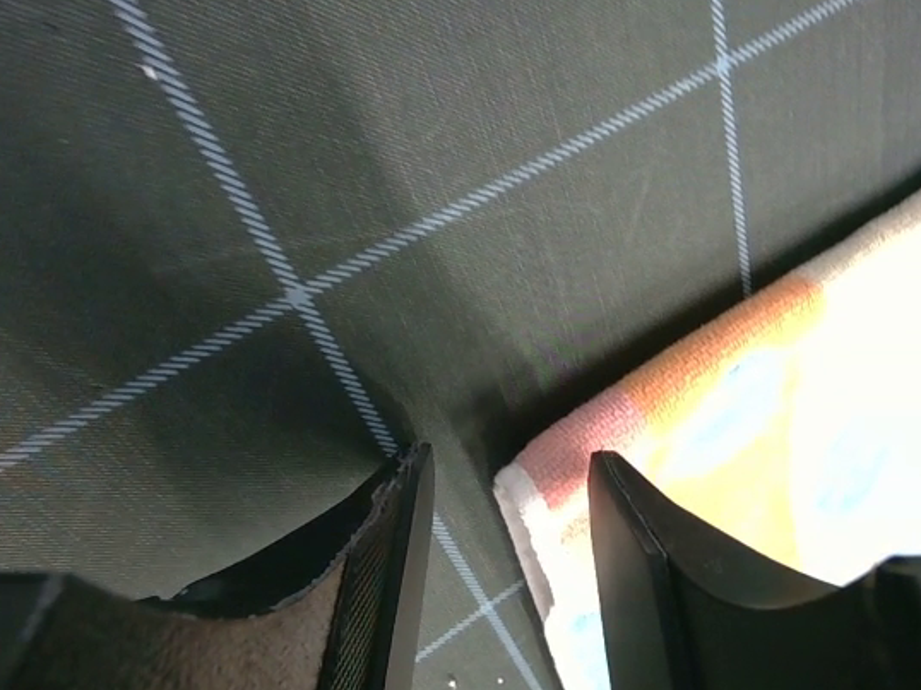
sideways alignment to the towel at pixel (843, 420): right by 114 mm
the towel at pixel (843, 420) ahead of fingertips along the gripper's pointing direction: 52 mm
